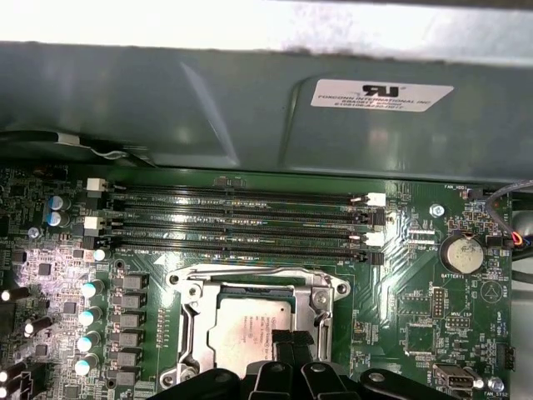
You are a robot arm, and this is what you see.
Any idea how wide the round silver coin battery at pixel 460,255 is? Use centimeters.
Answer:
2.3 centimeters
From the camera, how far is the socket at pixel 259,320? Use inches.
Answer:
6.9 inches
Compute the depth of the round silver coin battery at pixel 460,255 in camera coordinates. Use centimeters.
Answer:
17.9 centimeters
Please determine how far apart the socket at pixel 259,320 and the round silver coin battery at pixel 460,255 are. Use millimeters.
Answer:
115 millimeters
